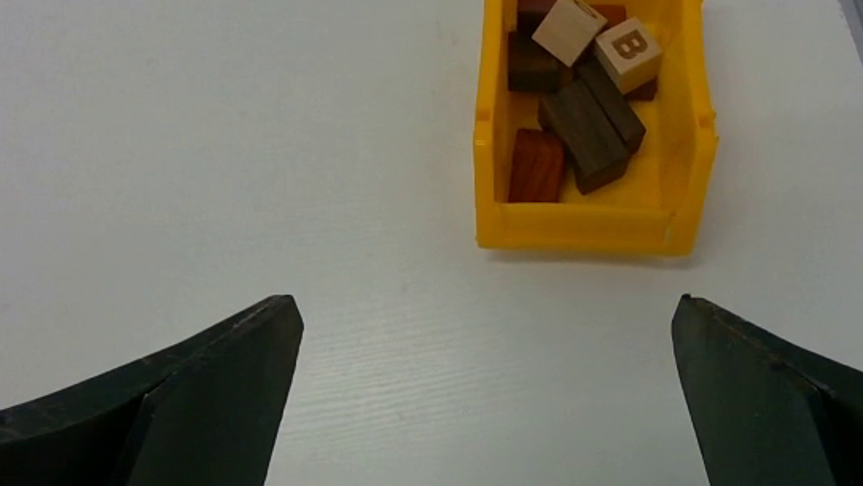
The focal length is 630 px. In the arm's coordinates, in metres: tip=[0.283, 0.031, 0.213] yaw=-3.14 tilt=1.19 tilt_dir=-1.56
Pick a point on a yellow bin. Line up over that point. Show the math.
Yellow bin: pixel (503, 217)
Where the gripper would land: (501, 385)
Error right in the picture ~ 0.003 m
Error up in the picture ~ 0.084 m
Picture right, in the arm's axes = (cos(yaw), sin(yaw)) = (cos(-3.14), sin(-3.14)) = (-1.000, -0.002)
Picture up, in the arm's axes = (-sin(yaw), cos(yaw)) = (0.002, -1.000)
Move = error right * picture right + error up * picture up = 0.003 * (-1.000, -0.002) + 0.084 * (0.002, -1.000) = (-0.003, -0.084) m
New position = tip + move = (0.283, 0.031) + (-0.003, -0.084) = (0.280, -0.053) m
Length of the move = sqrt((-0.003)**2 + (-0.084)**2) = 0.084 m
Lined up already (within 0.02 m)? 0.084 >= 0.02, so no
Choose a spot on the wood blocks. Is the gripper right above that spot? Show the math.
Wood blocks: pixel (581, 104)
Where the gripper would land: (501, 385)
Error right in the picture ~ 0.050 m
Error up in the picture ~ 0.157 m
Picture right, in the arm's axes = (cos(yaw), sin(yaw)) = (cos(-3.14), sin(-3.14)) = (-1.000, -0.002)
Picture up, in the arm's axes = (-sin(yaw), cos(yaw)) = (0.002, -1.000)
Move = error right * picture right + error up * picture up = 0.050 * (-1.000, -0.002) + 0.157 * (0.002, -1.000) = (-0.050, -0.157) m
New position = tip + move = (0.283, 0.031) + (-0.050, -0.157) = (0.233, -0.126) m
Length of the move = sqrt((-0.050)**2 + (-0.157)**2) = 0.165 m
Lined up (within 0.02 m)? 0.165 >= 0.02, so no
